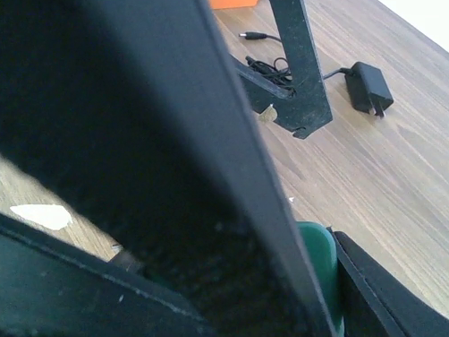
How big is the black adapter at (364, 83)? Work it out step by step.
Actual size ~ 6.1 cm
Endpoints: (356, 63), (378, 116)
Apparent size = sqrt((378 - 356)**2 + (116 - 63)**2) = 57 px
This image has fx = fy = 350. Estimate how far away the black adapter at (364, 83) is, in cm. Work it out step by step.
Depth = focal length * actual size / apparent size = 350 * 6.1 / 57 = 37.5 cm
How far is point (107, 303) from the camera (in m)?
0.045
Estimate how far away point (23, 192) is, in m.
0.226
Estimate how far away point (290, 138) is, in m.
0.321
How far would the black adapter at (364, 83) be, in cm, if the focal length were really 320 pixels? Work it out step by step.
Depth = focal length * actual size / apparent size = 320 * 6.1 / 57 = 34.2 cm
